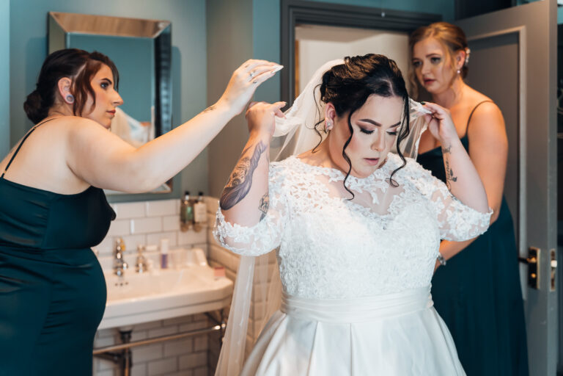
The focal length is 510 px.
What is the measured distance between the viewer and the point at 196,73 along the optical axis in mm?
2912

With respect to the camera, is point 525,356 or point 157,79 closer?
point 525,356

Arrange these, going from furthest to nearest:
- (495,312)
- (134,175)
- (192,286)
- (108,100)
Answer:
(192,286), (495,312), (108,100), (134,175)

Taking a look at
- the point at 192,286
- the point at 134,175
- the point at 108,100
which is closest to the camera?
the point at 134,175

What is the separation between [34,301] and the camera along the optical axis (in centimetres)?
147

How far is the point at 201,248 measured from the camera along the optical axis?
296 centimetres

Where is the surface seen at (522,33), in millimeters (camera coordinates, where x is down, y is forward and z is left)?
(-684, 2260, -1067)

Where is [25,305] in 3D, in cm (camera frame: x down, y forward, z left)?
(34, 145, 73)

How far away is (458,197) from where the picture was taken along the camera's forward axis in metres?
1.57

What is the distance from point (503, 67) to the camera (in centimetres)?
240

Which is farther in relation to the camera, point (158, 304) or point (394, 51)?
point (394, 51)

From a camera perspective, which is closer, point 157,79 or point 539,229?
point 539,229

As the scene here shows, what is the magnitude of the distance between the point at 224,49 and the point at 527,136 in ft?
5.01

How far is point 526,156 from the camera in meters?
2.27

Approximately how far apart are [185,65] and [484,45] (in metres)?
1.59

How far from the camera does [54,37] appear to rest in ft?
8.28

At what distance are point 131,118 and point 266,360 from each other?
1.79 meters

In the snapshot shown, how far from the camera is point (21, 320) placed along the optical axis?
1447mm

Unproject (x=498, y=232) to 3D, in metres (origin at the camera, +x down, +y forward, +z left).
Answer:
(0.19, 2.14, -0.91)

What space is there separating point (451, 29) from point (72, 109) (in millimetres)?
1578

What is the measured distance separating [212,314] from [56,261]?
1.51 meters

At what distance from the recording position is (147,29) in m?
2.73

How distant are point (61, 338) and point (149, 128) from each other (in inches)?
57.7
